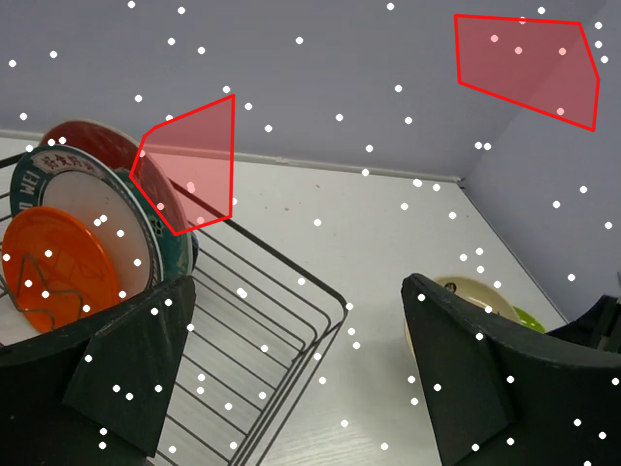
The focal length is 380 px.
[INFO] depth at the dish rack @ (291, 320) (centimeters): 53.1
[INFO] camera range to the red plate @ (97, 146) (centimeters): 34.1
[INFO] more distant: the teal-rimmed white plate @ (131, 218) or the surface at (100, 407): teal-rimmed white plate @ (131, 218)
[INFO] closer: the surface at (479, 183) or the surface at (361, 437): surface at (361, 437)
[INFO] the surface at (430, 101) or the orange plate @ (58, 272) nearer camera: orange plate @ (58, 272)
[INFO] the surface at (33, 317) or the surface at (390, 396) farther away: surface at (390, 396)
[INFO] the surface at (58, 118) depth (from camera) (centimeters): 61.5
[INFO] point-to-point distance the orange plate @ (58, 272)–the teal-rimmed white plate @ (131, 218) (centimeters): 10.1
